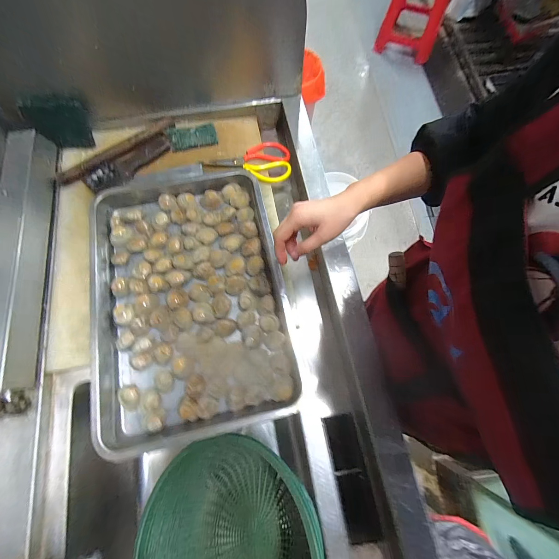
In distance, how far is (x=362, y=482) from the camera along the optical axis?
0.486 metres

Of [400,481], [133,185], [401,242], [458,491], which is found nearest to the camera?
[400,481]

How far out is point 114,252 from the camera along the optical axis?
0.544 metres

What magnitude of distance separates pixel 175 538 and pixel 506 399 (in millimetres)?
552

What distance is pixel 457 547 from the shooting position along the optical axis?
2.431 feet

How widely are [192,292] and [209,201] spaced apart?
0.208m

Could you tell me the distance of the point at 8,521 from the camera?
40.5 cm

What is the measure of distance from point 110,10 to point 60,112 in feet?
0.796

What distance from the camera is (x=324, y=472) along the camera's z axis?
1.499 feet

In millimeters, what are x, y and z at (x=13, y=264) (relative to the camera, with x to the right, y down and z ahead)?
(-509, -28, 508)

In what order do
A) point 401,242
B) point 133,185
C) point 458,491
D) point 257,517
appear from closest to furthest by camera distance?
point 257,517
point 133,185
point 458,491
point 401,242

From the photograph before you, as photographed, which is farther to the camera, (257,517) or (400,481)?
(257,517)

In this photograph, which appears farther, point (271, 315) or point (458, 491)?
point (458, 491)

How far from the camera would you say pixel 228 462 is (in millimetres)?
512

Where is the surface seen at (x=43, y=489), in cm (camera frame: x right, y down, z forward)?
(-38.6, 34.3, 43.3)

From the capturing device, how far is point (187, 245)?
542 millimetres

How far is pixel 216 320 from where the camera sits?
1.610 ft

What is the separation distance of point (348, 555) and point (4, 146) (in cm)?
103.6

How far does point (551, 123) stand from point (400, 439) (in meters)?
0.434

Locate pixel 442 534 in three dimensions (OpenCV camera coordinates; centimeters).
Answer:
(47.1, 74.0, 76.9)

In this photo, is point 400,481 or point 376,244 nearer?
point 400,481

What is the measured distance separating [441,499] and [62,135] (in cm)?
176.2

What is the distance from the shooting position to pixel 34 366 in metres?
0.472
